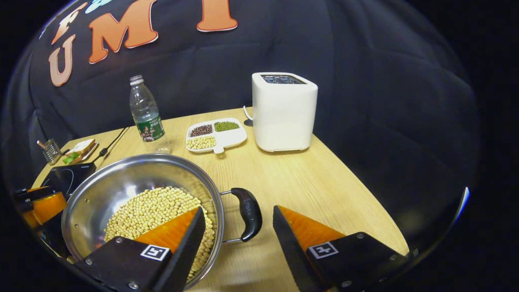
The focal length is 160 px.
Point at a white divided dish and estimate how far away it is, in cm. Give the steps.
Pixel: (216, 134)
Edge pixels: (185, 142), (246, 131)
Size in pixels = sqrt((246 - 185)**2 + (142 - 131)**2) = 62 px
Real size ~ 15.6 cm
Depth = focal length * real size / size in pixels = 160 * 15.6 / 62 = 40.3 cm
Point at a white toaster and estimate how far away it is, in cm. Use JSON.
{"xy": [283, 111], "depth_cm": 28.0}
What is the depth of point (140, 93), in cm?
28.1
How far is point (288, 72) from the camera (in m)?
0.611
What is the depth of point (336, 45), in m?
0.517
